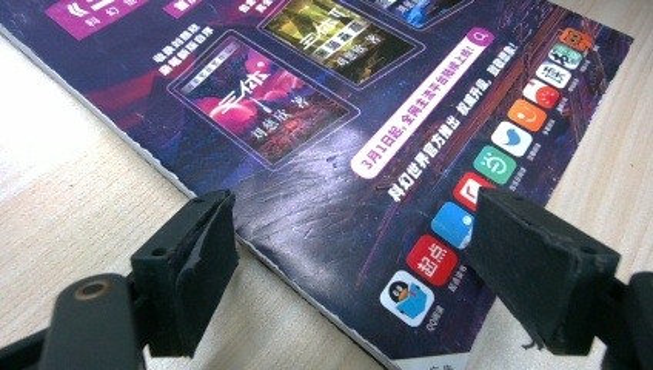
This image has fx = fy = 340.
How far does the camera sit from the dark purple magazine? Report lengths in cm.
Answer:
11.9 cm
